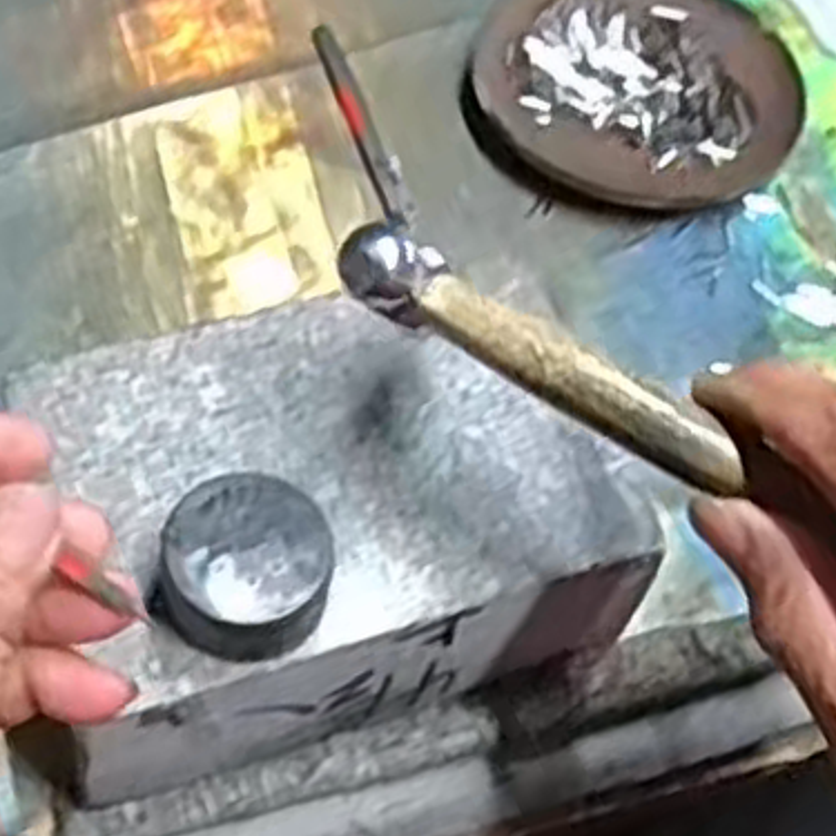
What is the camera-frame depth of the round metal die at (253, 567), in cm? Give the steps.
Opposite edges: (242, 472), (242, 663)
Actual size across the view ≈ 4.3 cm
Size in pixels = 663 − 472 = 191 px
Focal length ≈ 1390 px
Depth = focal length × actual size / size in pixels = 1390 × 4.3 / 191 = 31.3 cm
